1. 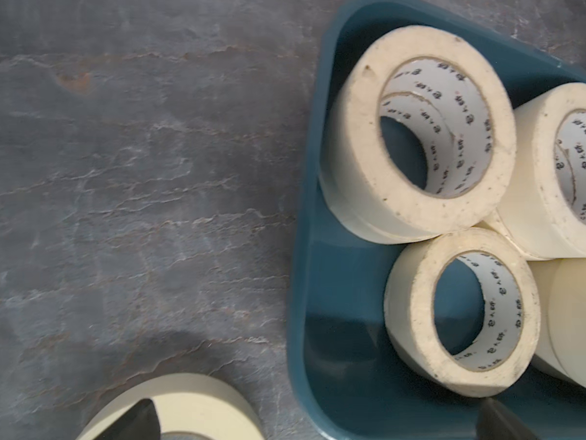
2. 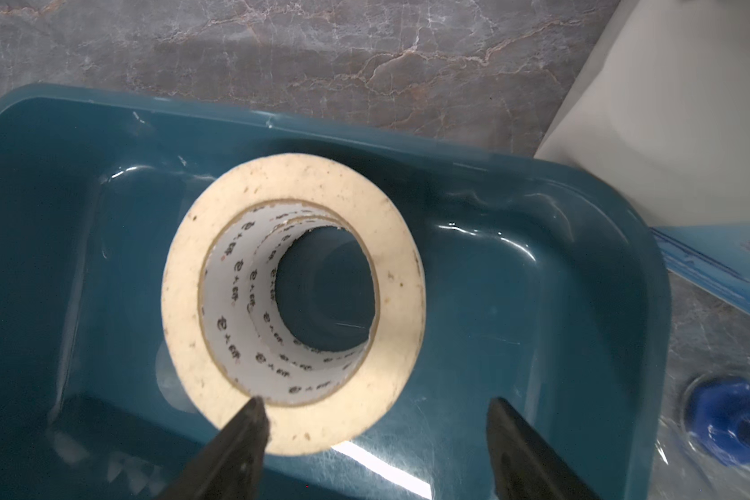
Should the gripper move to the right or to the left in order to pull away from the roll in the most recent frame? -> right
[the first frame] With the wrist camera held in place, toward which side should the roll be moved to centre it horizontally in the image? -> left
